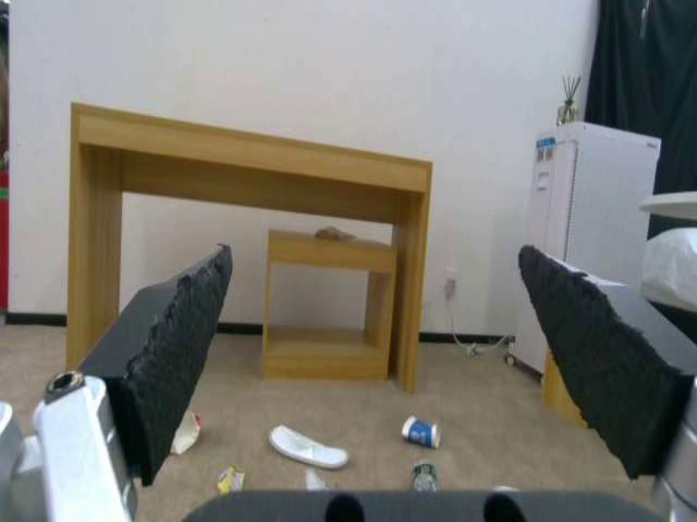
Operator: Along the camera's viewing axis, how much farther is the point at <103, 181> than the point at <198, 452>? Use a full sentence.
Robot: The additional distance from the camera to the point at <103, 181>, beyond the point at <198, 452>, is 0.35 m.
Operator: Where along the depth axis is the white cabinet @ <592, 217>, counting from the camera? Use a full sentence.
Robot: Seen from the camera, the white cabinet @ <592, 217> lies at a depth of 1.70 m.
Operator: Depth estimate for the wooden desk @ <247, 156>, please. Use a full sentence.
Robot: Along the camera's viewing axis, the wooden desk @ <247, 156> is 1.32 m out.
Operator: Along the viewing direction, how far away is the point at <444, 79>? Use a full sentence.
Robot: The range from the camera to the point at <444, 79> is 2.11 m.
